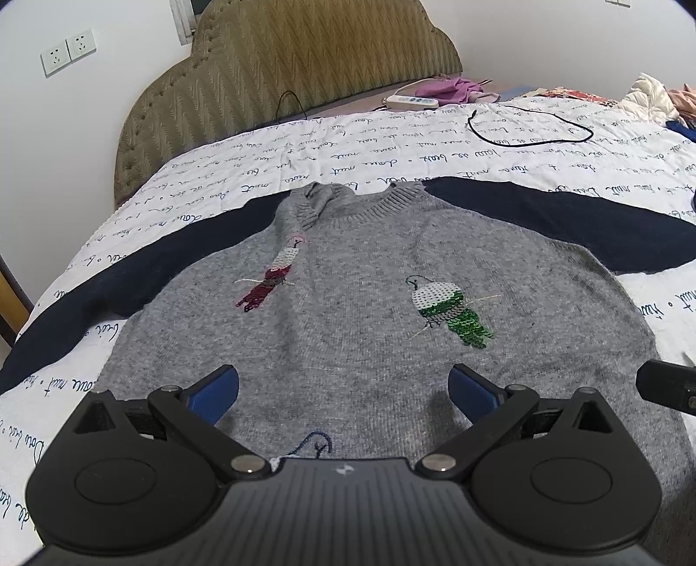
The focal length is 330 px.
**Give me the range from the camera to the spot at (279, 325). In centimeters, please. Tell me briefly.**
Close to 20.5 centimetres.

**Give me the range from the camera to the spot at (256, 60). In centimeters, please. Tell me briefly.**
Close to 87.0 centimetres.

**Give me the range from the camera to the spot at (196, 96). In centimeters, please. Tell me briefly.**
Close to 79.6 centimetres.

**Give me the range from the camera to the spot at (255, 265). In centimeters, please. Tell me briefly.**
Close to 26.6 centimetres.

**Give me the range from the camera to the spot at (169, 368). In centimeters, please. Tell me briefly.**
Close to 18.6 centimetres.

